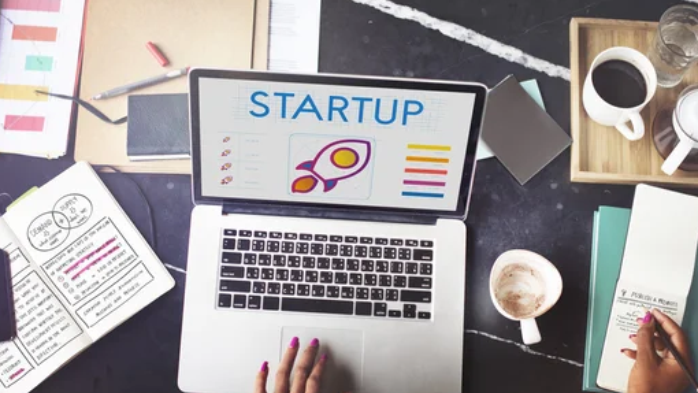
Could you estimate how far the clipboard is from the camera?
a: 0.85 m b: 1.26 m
b
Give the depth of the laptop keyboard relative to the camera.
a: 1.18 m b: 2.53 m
a
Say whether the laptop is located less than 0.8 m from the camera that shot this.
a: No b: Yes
a
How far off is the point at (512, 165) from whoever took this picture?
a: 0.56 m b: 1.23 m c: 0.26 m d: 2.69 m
b
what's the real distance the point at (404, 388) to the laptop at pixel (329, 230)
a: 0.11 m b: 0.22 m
b
